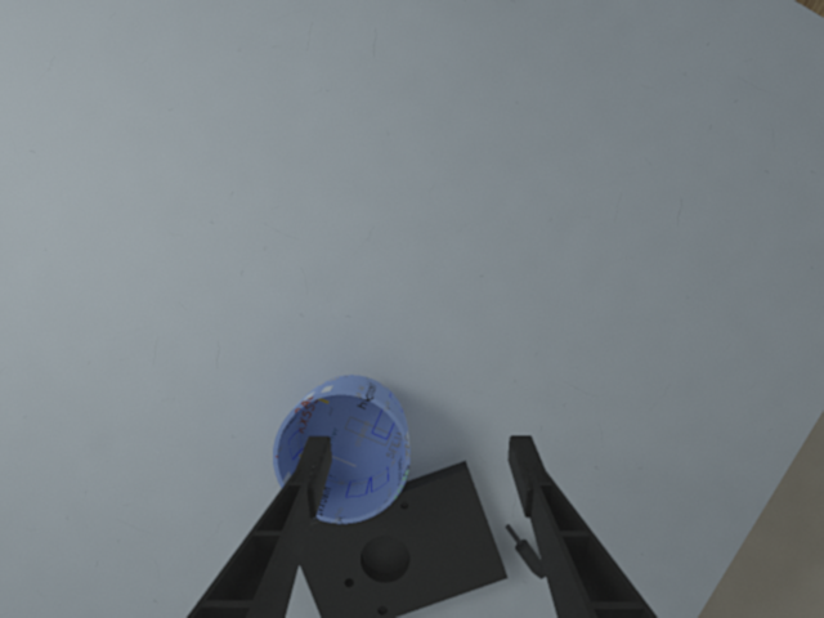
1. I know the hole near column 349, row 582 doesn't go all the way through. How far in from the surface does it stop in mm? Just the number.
7
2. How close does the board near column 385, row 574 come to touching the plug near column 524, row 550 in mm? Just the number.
10
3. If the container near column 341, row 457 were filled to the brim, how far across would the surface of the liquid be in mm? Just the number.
76
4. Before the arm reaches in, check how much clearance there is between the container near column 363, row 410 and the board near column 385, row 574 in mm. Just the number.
10
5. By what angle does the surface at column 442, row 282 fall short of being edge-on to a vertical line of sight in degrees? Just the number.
90
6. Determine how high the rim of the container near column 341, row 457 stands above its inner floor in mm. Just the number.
45
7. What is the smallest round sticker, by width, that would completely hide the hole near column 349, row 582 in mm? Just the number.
7
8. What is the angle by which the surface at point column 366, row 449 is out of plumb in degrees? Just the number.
90
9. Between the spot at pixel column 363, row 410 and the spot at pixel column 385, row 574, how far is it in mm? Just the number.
122
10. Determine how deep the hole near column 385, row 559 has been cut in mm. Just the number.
10
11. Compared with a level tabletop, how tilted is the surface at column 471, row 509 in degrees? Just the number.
0
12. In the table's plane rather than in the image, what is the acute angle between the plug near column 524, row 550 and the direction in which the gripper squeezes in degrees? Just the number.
55
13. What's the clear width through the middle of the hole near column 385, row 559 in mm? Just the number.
35
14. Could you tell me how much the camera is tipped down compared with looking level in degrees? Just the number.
85
